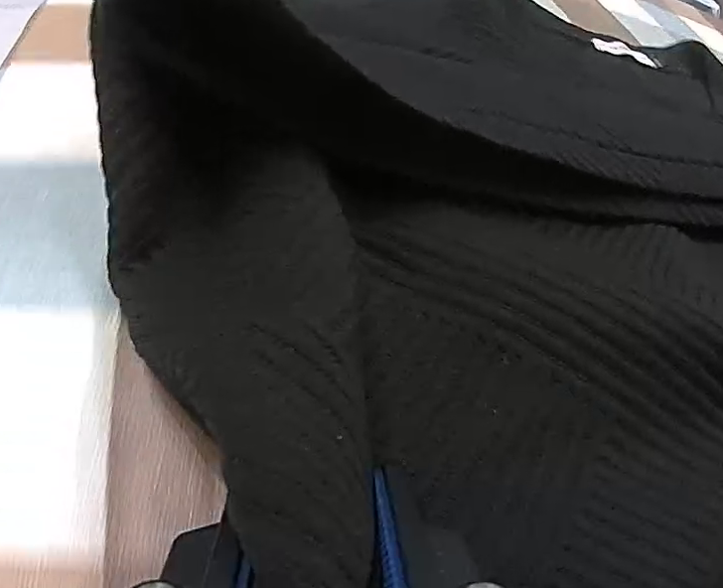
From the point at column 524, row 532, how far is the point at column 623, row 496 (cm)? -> 3.5
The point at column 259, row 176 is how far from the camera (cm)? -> 17.3
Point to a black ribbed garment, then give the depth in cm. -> column 586, row 315, 18.4 cm
